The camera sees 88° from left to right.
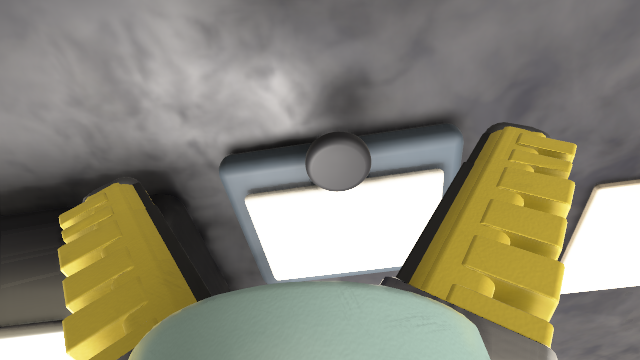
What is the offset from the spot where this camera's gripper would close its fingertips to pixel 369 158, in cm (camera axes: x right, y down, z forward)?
(2.9, -1.4, 5.7)

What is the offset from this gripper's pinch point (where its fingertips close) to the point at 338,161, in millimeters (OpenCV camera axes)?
(13, -12, 56)

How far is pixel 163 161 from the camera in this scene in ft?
0.758

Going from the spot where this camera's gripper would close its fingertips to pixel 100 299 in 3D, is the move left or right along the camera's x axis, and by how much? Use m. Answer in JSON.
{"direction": "left", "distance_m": 0.044}

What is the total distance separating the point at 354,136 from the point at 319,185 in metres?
0.034

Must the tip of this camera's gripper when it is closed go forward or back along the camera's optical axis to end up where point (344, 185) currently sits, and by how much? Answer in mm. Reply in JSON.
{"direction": "forward", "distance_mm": 66}

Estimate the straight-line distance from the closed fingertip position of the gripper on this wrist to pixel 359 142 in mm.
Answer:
61

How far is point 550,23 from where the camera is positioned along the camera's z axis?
0.182 m

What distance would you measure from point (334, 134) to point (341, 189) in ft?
0.108

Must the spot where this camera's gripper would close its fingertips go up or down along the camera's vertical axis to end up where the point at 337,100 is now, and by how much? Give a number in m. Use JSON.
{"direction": "up", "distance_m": 0.052}

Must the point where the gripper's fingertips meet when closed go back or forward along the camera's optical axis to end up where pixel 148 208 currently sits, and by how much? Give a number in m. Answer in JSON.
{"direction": "back", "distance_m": 0.020}

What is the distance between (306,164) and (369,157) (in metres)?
0.034

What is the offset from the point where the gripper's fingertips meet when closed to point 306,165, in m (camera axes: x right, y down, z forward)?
(-0.004, -0.010, 0.059)

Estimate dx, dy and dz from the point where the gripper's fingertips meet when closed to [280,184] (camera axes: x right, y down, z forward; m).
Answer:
(-0.023, 0.001, 0.100)

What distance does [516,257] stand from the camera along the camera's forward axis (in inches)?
2.48

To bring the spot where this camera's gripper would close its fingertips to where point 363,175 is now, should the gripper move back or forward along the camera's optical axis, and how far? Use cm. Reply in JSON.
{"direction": "forward", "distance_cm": 6.2}

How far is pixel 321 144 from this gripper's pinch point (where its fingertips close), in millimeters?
55

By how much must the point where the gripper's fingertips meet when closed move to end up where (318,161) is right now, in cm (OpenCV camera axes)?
(0.2, -1.2, 5.6)

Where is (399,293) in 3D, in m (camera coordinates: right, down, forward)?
(0.011, 0.016, 0.047)

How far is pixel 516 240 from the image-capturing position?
0.224ft
